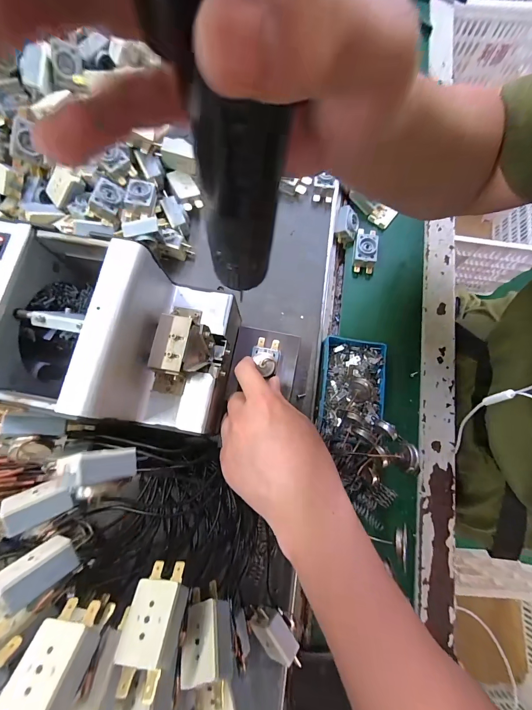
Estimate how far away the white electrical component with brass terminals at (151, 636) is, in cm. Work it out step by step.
Endpoints: (162, 561), (132, 709)
Actual size ≈ 8.8 cm
Size in the image = √((162 − 132)² + (709 − 561)²) = 151 px
Focal length ≈ 320 px
Distance = focal length × actual size ÷ size in the image = 320 × 8.8 ÷ 151 = 18.6 cm
